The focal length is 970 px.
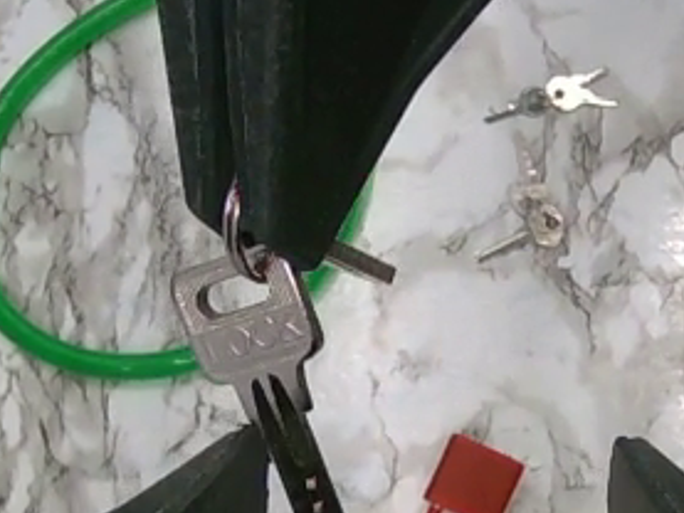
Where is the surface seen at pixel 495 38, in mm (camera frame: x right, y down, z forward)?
(76, -108, 483)

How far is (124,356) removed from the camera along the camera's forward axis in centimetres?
44.1

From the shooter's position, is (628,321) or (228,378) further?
(628,321)

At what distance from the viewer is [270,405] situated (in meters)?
0.127

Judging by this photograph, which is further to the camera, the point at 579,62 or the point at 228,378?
the point at 579,62

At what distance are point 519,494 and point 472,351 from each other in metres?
0.067

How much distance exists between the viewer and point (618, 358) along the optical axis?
1.367ft

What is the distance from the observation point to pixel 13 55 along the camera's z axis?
0.514 meters

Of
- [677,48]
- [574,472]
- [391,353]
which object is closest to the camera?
[574,472]

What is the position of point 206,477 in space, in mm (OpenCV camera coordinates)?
(-17, 28, 123)

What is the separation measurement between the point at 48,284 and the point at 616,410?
10.41 inches

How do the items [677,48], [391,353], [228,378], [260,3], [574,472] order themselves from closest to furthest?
[260,3], [228,378], [574,472], [391,353], [677,48]

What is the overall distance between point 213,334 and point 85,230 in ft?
1.187

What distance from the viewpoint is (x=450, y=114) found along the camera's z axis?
0.471 metres

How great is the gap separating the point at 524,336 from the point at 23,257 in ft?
0.769

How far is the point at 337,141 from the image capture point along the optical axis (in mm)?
118

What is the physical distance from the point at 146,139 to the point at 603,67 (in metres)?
0.223

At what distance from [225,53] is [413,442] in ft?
1.067

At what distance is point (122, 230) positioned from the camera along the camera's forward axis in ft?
1.545

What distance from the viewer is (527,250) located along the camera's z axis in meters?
0.440

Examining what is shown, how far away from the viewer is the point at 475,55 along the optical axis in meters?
0.481

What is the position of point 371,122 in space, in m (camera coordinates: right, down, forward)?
(0.004, -0.017, 0.123)

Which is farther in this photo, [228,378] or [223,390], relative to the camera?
[223,390]
